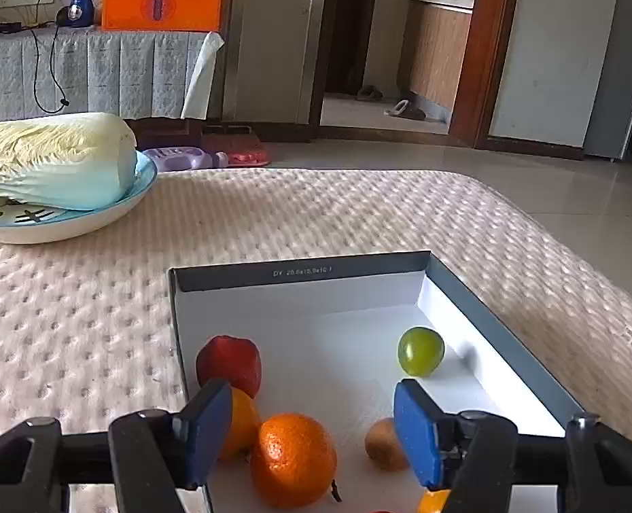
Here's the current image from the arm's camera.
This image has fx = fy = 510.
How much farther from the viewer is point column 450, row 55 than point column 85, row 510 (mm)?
2711

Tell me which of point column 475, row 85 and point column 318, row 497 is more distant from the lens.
point column 475, row 85

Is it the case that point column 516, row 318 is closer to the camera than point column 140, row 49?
Yep.

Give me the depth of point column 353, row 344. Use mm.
301

